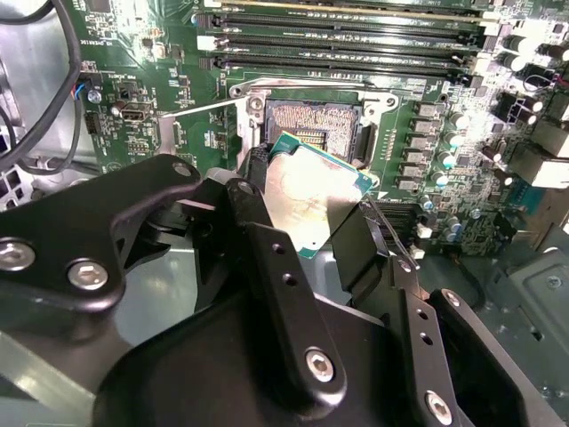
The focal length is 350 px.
Input: Which is closest to the camera between point [284, 66] and point [59, 266]?
Output: point [59, 266]
Input: I want the one farther from the camera, point [291, 334] or point [316, 120].
Output: point [316, 120]
Input: Give me the depth of point [424, 393]. Measure in meters. Leave out the unit.
Output: 0.070
Input: Estimate the distance from the camera to point [118, 356]. Measure in meters. Leave out the unit.
Output: 0.062
Input: Camera-to-point [300, 327] range, in meters? Leave out the unit.
Output: 0.069
Input: Find the real distance, not the image one, between point [284, 66] and point [300, 327]. Measure in meters. Leave out the unit.
Output: 0.171
